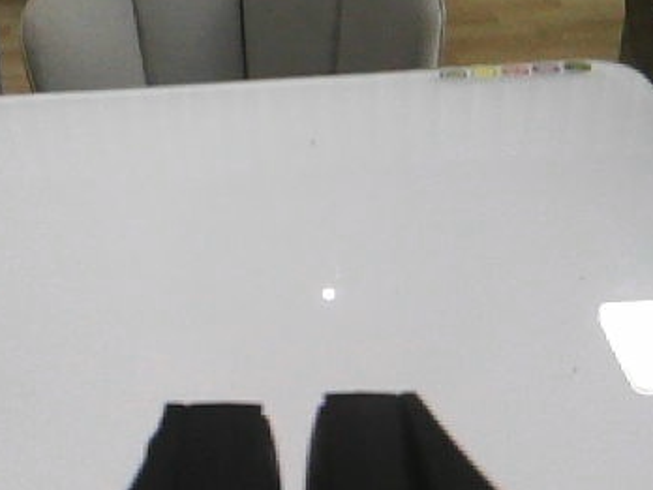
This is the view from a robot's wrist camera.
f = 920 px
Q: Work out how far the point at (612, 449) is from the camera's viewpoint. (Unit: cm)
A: 46.0
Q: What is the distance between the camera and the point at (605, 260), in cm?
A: 59.2
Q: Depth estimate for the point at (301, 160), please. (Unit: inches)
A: 28.2
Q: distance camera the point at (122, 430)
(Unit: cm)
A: 47.6
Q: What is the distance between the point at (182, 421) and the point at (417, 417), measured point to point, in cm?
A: 2.9
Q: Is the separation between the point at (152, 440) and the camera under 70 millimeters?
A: No
